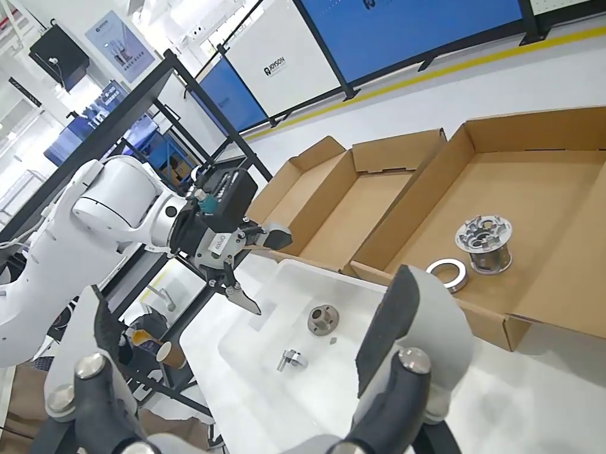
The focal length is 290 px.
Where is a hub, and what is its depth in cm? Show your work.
Pixel: (323, 318)
Endpoints: (311, 331), (334, 308)
Size in pixels = sqrt((334 - 311)^2 + (331 - 308)^2) = 33 px
True size: about 5.5 cm
Depth = focal length * true size / size in pixels = 290 * 5.5 / 33 = 48.3 cm
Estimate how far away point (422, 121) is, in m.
1.538
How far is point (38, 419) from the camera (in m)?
0.713
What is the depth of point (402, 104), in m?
1.816
